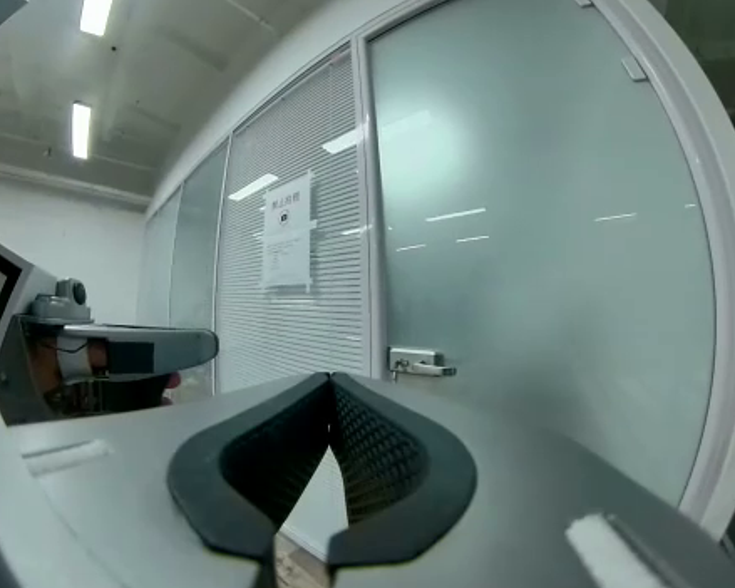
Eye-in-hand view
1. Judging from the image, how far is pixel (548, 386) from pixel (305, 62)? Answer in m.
1.596 meters
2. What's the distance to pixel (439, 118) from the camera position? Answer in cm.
64.4 centimeters
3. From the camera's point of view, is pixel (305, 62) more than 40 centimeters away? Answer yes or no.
yes
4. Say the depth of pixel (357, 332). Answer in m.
0.768 meters
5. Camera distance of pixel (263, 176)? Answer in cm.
107.8 centimeters
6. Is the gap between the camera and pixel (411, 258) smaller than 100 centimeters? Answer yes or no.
yes
